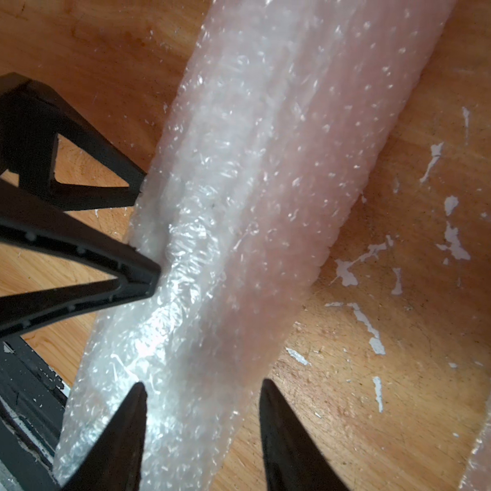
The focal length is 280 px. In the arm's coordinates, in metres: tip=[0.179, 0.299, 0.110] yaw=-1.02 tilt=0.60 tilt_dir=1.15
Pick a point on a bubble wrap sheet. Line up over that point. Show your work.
Bubble wrap sheet: pixel (301, 77)
Spot straight below the gripper: (257, 324)
Offset right in the image ≈ 0.030 m
Offset up in the image ≈ 0.105 m
Image right, in the arm's axes = (cos(yaw), sin(yaw)) = (cos(-1.02), sin(-1.02)) = (0.523, -0.852)
Image up, in the arm's axes = (-sin(yaw), cos(yaw)) = (0.852, 0.523)
Move = offset right × image right + offset up × image up = 0.030 × (0.523, -0.852) + 0.105 × (0.852, 0.523) = (0.105, 0.029) m
Goal = tip + move = (0.179, 0.299) + (0.105, 0.029) = (0.284, 0.328) m
Length of the move = √(0.105² + 0.029²) = 0.109 m
Lined up already (within 0.02 m)? 0.109 ≥ 0.02, so no
